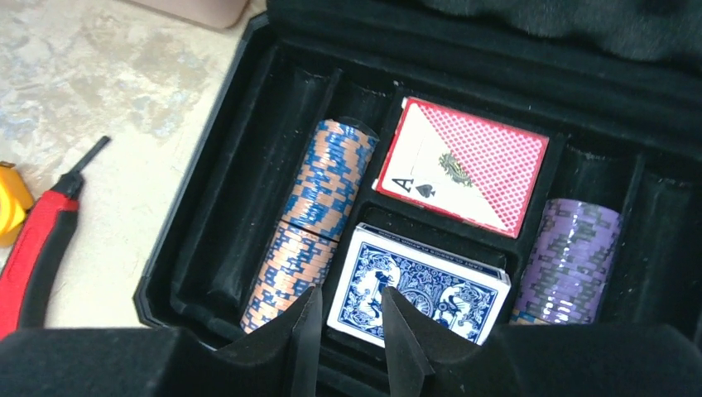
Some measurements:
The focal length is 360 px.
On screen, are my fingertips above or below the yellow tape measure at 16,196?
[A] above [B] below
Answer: [B] below
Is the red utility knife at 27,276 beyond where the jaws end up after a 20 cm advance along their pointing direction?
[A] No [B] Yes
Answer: [A] No
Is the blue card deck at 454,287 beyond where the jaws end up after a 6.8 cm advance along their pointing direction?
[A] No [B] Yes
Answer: [A] No
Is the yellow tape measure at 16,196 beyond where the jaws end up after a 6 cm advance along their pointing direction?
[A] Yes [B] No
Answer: [A] Yes
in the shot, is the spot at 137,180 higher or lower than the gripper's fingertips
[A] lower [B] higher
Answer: [B] higher
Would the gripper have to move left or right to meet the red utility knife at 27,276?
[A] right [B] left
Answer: [B] left
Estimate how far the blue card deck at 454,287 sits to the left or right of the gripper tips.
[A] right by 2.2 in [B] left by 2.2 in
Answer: [A] right by 2.2 in
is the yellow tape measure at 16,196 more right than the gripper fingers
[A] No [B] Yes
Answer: [A] No
